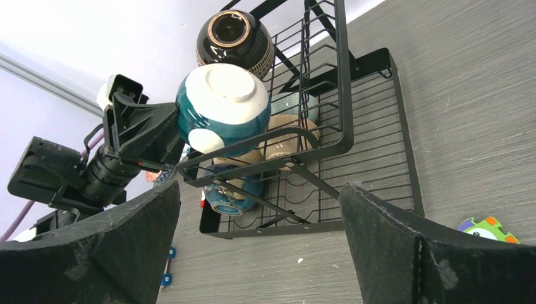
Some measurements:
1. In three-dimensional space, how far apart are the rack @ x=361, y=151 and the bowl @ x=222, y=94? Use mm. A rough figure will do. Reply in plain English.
About 278 mm, straight-line.
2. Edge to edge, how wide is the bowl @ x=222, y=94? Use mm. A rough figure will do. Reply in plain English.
Maybe 100 mm.
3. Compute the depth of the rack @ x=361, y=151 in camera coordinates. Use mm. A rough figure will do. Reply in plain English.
Around 459 mm.
